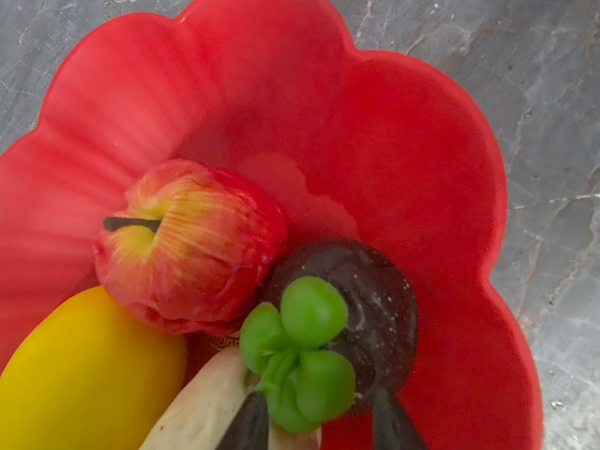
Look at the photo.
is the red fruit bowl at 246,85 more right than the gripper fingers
No
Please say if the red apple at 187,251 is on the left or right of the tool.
left
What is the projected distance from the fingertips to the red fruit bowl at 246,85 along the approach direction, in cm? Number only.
12.7
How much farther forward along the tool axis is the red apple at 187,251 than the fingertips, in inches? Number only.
1.7
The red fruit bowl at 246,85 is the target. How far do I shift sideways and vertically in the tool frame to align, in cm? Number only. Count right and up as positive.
-3.5, 5.1
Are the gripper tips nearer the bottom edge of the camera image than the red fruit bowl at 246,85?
Yes
